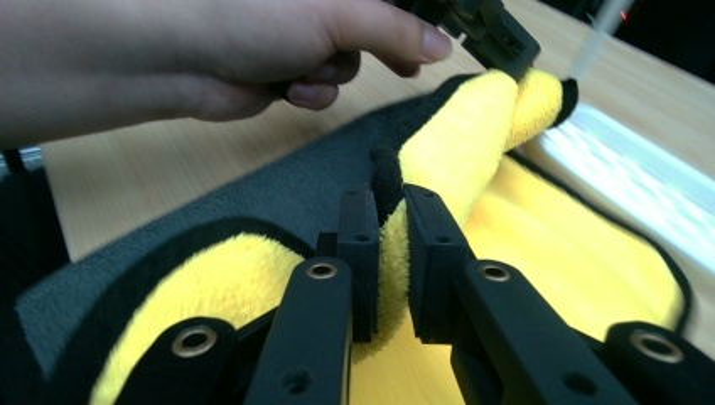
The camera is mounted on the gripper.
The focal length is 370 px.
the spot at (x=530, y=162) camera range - 26.2 centimetres
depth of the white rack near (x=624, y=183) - 24.6 centimetres
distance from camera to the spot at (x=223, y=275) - 10.0 centimetres
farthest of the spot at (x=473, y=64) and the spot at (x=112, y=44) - the spot at (x=473, y=64)
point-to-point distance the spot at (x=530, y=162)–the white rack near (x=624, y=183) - 6.1 centimetres
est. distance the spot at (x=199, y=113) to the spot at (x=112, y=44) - 4.6 centimetres
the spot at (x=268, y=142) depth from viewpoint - 23.9 centimetres
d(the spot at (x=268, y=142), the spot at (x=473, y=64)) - 22.9 centimetres
